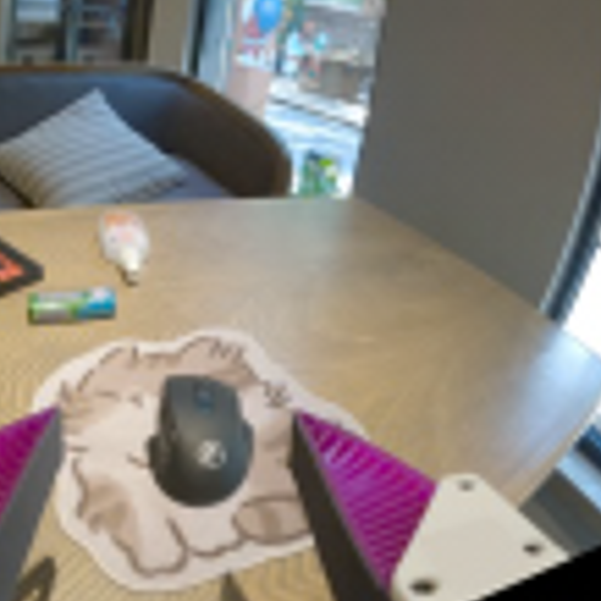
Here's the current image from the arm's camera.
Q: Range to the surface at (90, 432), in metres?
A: 0.331 metres
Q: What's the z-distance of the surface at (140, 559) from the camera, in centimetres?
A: 25.8 centimetres
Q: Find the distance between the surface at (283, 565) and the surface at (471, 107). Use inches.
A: 45.7 inches
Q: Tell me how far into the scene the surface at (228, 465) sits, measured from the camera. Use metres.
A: 0.309 metres
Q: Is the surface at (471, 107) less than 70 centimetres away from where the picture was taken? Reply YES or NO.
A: NO
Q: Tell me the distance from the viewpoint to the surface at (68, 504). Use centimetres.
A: 27.4 centimetres
